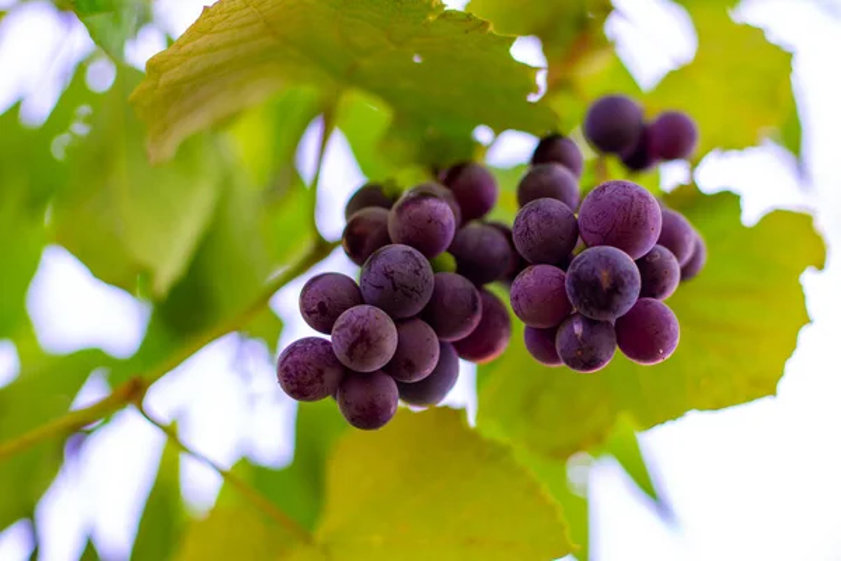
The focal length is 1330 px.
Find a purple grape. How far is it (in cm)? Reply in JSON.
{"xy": [621, 218], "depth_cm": 29.3}
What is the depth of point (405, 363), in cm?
30.3
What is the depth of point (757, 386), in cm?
38.9
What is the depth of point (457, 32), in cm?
33.1
